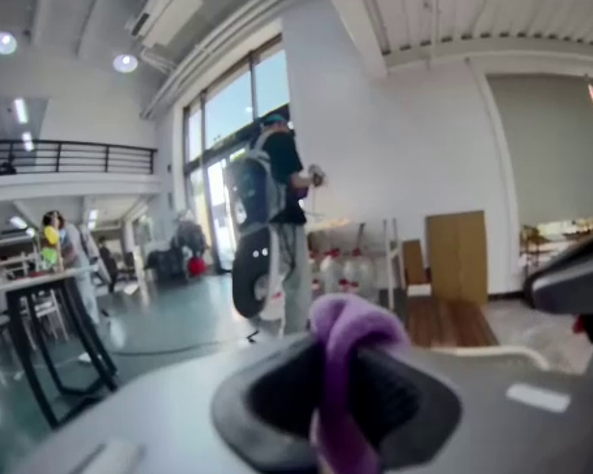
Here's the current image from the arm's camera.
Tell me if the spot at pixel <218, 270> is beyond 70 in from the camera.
Yep
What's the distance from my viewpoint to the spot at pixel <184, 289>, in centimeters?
342.6
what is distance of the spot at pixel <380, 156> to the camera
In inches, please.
73.6
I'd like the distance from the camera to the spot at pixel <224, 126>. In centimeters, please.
367.3
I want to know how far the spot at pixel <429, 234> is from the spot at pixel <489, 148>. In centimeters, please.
109.3
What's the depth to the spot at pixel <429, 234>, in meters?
1.703
